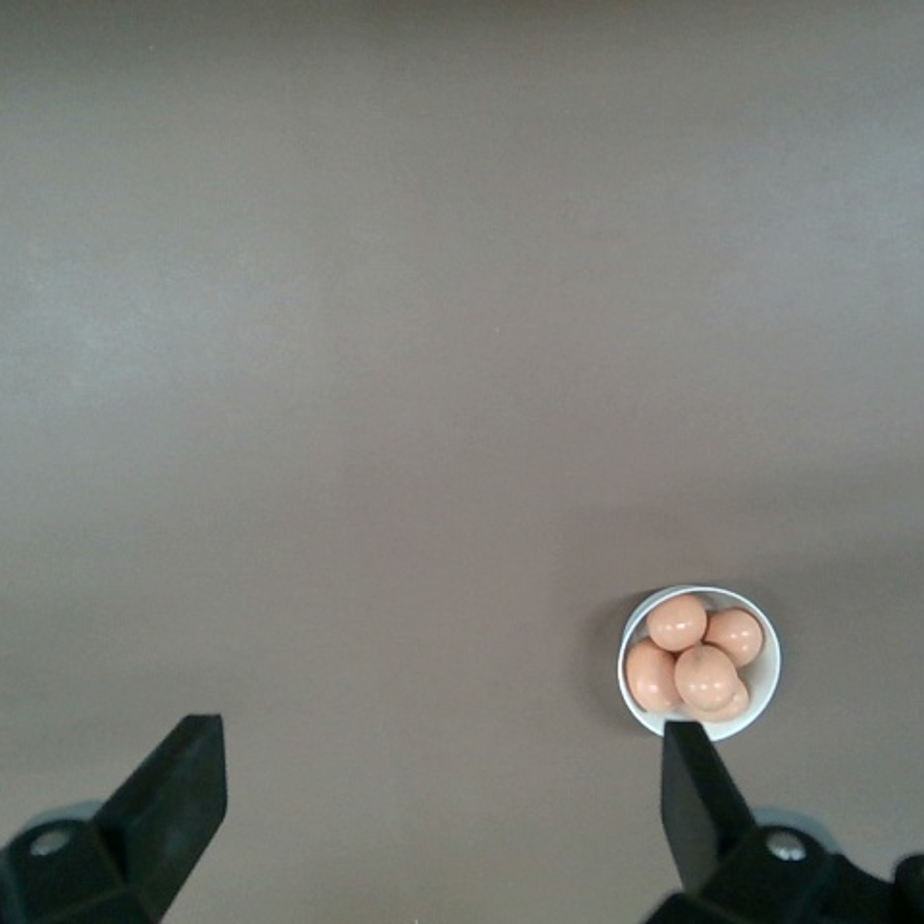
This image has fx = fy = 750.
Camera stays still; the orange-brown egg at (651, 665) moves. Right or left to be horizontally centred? left
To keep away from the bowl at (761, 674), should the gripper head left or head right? left
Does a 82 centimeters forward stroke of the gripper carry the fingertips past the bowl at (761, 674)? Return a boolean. true
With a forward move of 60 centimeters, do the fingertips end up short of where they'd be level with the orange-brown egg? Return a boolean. false
